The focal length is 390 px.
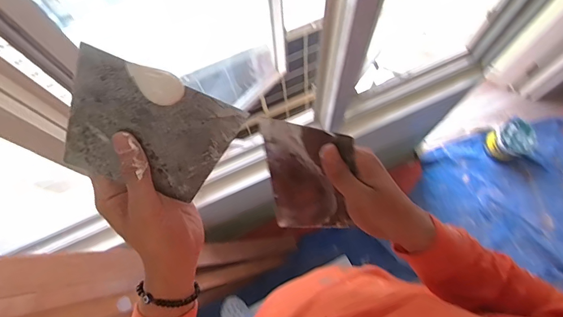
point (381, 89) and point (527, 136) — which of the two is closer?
point (381, 89)

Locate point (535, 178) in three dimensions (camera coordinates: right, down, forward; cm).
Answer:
(133.1, 10.5, 201.8)

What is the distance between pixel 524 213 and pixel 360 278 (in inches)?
74.21

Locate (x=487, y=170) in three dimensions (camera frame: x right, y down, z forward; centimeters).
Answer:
(110.1, 6.2, 205.9)

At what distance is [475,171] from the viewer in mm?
2055

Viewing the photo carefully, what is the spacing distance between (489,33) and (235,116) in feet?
3.714

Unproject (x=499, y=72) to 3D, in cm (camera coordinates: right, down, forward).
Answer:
(120.8, -47.8, 213.6)

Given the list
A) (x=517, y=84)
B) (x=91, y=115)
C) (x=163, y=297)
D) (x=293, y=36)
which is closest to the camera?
(x=91, y=115)

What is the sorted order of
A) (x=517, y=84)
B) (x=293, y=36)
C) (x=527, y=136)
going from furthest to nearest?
1. (x=517, y=84)
2. (x=527, y=136)
3. (x=293, y=36)

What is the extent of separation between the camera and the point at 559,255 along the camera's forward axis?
1.869m

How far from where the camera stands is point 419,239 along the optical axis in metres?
0.383

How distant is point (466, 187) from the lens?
2.042m

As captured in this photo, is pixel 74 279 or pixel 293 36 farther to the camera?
pixel 293 36

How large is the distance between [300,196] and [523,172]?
2056mm

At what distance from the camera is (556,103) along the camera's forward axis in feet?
7.264

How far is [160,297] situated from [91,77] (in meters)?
0.202

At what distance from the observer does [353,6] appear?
0.657 metres

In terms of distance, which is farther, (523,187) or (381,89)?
(523,187)

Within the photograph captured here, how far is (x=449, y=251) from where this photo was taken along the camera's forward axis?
0.396 m

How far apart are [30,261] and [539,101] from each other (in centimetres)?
251.6

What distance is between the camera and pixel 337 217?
1.397 feet

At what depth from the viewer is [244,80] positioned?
1.163 metres

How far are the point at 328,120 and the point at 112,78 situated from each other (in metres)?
0.851
